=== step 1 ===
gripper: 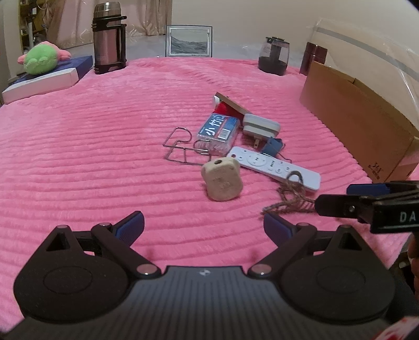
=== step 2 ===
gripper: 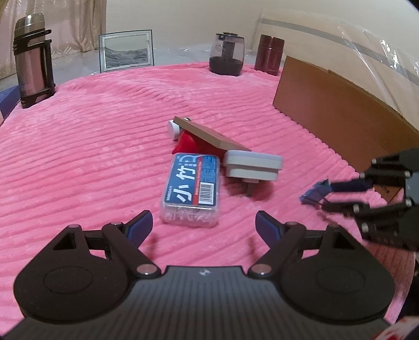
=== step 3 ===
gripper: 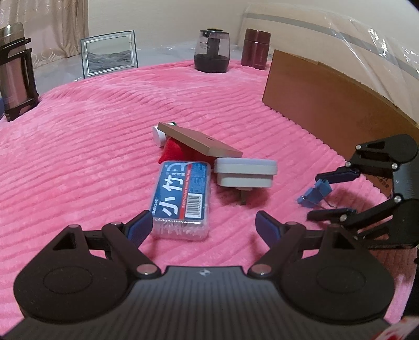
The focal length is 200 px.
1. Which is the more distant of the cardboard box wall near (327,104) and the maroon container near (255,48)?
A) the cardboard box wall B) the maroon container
B
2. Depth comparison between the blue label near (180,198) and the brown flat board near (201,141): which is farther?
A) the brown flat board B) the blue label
A
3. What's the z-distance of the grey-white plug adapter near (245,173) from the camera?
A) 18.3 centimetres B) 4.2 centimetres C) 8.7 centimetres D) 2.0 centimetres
A
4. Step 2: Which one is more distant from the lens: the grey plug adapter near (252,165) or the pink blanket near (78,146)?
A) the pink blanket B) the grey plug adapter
A
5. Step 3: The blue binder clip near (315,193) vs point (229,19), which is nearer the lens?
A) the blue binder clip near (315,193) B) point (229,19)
A
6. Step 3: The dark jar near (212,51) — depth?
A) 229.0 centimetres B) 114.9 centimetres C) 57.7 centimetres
C
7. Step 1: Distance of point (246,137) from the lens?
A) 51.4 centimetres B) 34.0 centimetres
B
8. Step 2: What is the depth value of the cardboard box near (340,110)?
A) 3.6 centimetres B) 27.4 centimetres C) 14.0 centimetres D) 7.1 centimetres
B
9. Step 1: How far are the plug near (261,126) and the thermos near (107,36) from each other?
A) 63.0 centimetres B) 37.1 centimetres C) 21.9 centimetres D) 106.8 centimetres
A
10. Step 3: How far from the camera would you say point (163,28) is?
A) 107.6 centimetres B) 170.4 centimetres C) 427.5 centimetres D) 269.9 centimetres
A
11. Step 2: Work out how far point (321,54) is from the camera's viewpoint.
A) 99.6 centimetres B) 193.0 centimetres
A
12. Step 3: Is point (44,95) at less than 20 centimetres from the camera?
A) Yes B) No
B
